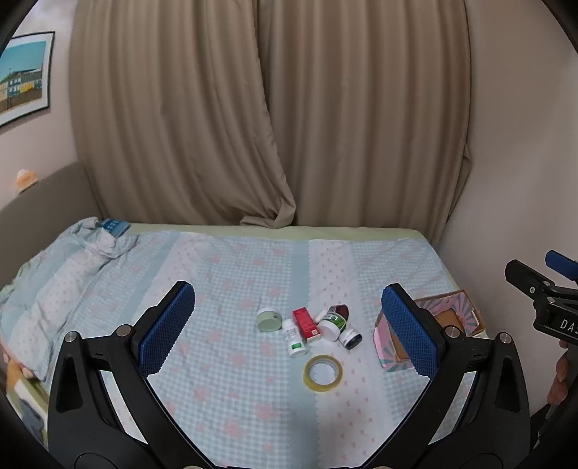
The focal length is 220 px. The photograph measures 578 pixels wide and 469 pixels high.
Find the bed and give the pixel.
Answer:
(224, 415)

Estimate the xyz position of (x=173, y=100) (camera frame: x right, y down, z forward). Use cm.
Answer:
(-49.2, -54.6, 74.8)

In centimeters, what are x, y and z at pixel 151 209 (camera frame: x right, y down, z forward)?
(-71.8, -8.8, 101.0)

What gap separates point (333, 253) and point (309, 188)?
1.008ft

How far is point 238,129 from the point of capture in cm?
77.2

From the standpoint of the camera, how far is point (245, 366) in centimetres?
53.1

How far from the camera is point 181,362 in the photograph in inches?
20.29

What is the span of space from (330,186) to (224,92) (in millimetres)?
605

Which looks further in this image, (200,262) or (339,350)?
(200,262)

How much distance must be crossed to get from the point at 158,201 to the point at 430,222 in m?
1.42

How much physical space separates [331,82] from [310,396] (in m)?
1.04

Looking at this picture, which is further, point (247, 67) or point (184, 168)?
point (184, 168)

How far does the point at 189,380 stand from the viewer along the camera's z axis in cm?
46.8

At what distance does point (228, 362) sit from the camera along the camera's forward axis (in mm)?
538

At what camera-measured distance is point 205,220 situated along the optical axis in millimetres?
1027

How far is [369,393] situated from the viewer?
0.44 metres

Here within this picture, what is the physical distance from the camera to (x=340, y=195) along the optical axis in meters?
0.99
